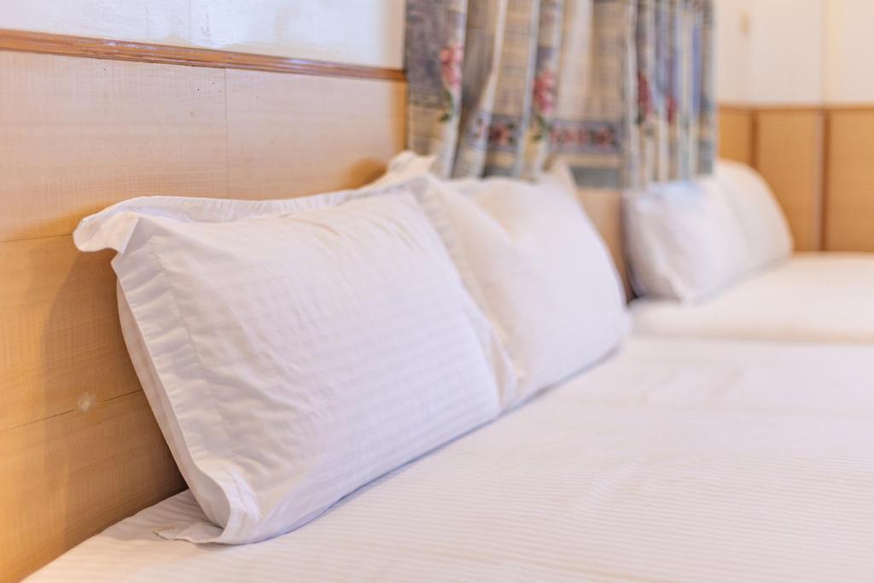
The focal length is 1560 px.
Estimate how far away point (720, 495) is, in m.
2.112
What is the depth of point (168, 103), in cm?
216.9
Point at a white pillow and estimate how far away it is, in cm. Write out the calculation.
Location: (295, 349)
Opposite edges: (120, 311), (498, 398)
Span in pixels = √((498 − 120)² + (398 − 311)²) = 388 px
True span ≈ 52.0 cm
Depth = focal length × true span ÷ span in pixels = 1560 × 52.0 ÷ 388 = 209.1 cm
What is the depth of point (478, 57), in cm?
264.6
